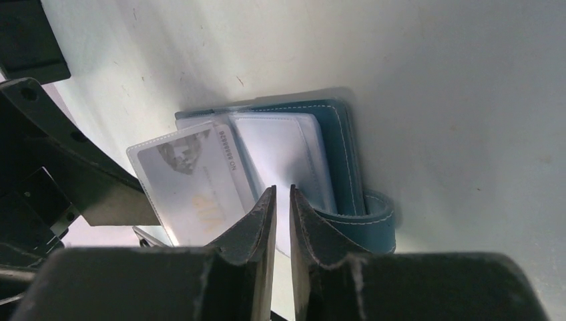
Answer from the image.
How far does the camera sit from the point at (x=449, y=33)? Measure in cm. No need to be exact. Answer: 8 centimetres
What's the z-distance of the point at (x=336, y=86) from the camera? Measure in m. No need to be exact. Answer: 0.11 metres
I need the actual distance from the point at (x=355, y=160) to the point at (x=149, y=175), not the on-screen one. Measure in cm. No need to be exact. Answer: 11 centimetres
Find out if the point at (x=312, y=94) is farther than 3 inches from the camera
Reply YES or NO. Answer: YES
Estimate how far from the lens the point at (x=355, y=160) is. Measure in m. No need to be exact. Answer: 0.12 metres
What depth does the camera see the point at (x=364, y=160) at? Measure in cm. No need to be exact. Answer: 12 centimetres
